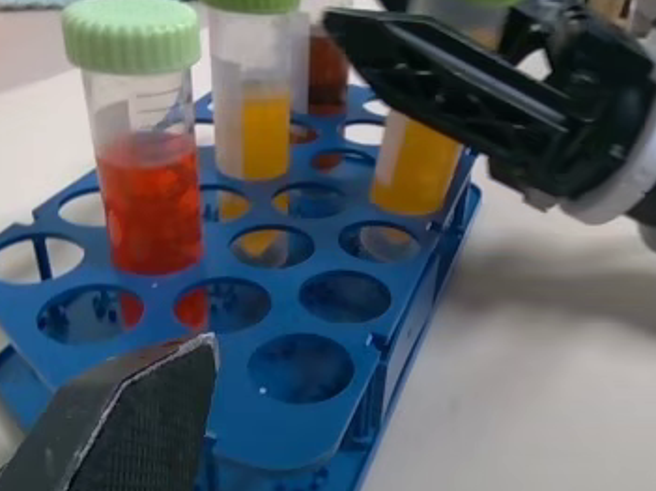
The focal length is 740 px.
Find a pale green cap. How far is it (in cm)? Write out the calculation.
Location: (116, 32)
Edges: (64, 34), (199, 34)
Apparent size = 199 − 64 = 135 px
Actual size ≈ 3.3 cm
Distance = focal length × actual size / apparent size = 740 × 3.3 / 135 = 18.1 cm
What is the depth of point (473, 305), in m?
0.30
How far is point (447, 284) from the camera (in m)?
0.31
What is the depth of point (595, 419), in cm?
25.3
